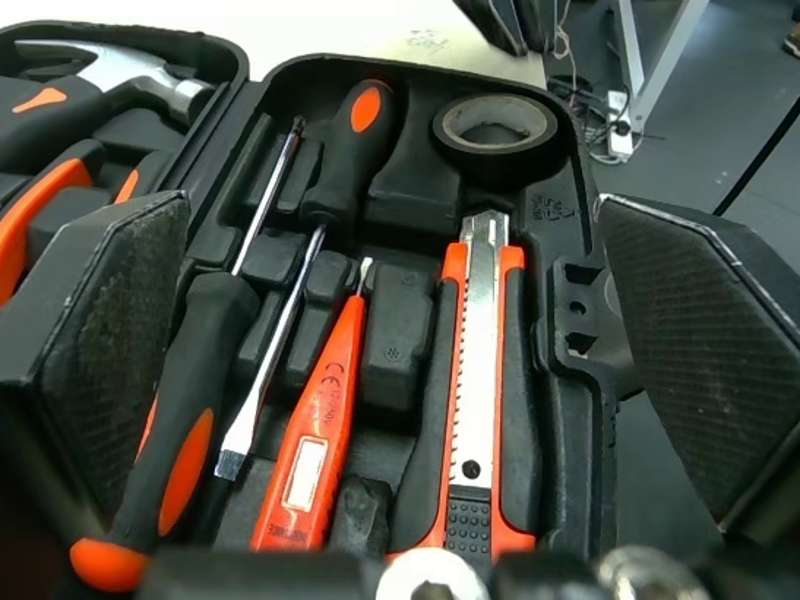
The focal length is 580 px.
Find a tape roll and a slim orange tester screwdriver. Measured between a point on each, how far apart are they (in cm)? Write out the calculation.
Tape roll: at (499, 139), depth ≈ 23.6 cm
Slim orange tester screwdriver: at (297, 508), depth ≈ 14.6 cm
Offset in the image plane ≈ 13.3 cm
Depth offset = 23.6 - 14.6 = 9.0 cm
Straight-line distance = √(offset in the image plane² + depth offset²) = √(13.3² + 9.0²) = 16.1 cm
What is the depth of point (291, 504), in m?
0.147
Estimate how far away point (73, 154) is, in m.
0.226
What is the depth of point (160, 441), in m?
0.151
